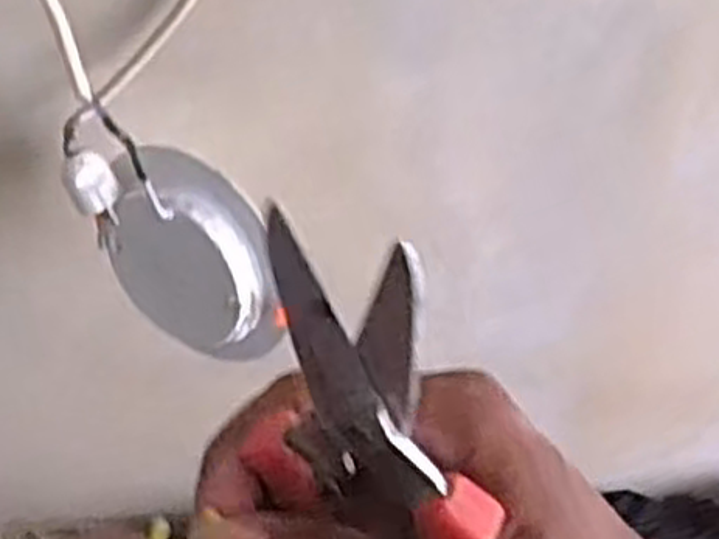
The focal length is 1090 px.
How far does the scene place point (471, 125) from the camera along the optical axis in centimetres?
78.6

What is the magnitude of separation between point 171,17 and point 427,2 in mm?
165

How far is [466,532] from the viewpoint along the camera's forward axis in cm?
24.6

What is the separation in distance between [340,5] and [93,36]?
0.162m

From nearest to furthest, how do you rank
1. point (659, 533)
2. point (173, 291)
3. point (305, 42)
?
point (305, 42) < point (173, 291) < point (659, 533)

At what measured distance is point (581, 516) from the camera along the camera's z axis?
10.31 inches

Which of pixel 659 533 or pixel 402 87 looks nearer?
pixel 402 87

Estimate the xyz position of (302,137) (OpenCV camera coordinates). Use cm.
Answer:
(-4.1, -9.4, 77.7)

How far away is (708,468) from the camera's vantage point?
4.193ft

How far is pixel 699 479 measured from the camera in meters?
1.288

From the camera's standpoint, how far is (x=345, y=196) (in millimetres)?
814

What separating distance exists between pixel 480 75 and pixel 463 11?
5.7cm

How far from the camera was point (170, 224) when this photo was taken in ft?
2.484

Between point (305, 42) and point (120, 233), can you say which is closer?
point (305, 42)

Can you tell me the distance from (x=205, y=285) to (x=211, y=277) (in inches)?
0.47

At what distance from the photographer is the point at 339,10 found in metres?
0.694

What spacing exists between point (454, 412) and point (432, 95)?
0.519 metres

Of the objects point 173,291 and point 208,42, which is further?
point 173,291

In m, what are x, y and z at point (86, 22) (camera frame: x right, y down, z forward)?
(-0.176, -0.159, 0.698)

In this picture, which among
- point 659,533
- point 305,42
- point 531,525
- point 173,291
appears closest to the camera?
point 531,525

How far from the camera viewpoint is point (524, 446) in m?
0.263

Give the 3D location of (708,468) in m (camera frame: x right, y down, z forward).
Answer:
(0.406, 0.231, 1.278)
